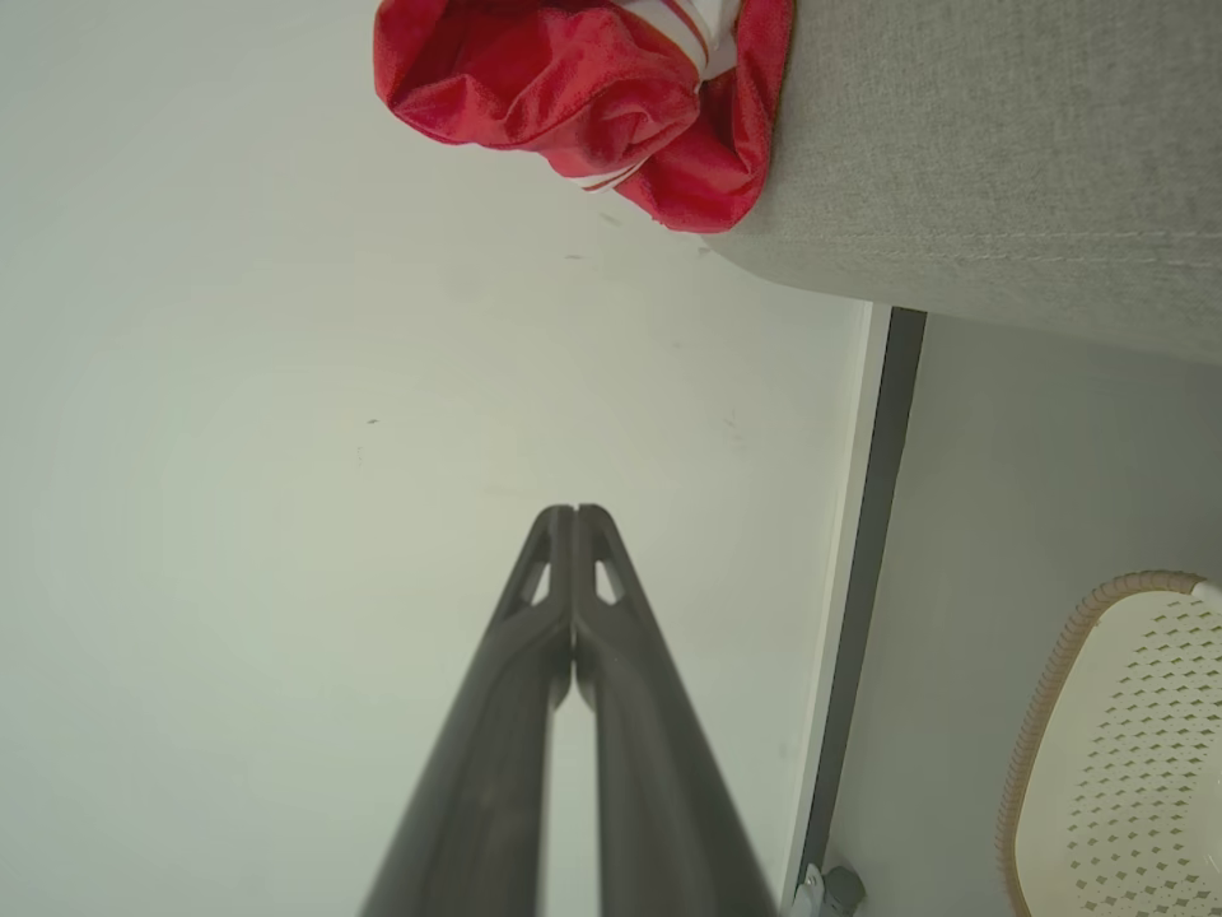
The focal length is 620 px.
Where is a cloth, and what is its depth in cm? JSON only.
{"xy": [624, 87], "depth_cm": 20.5}
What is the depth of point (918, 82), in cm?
17.6
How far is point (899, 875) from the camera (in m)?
0.799
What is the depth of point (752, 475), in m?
0.715
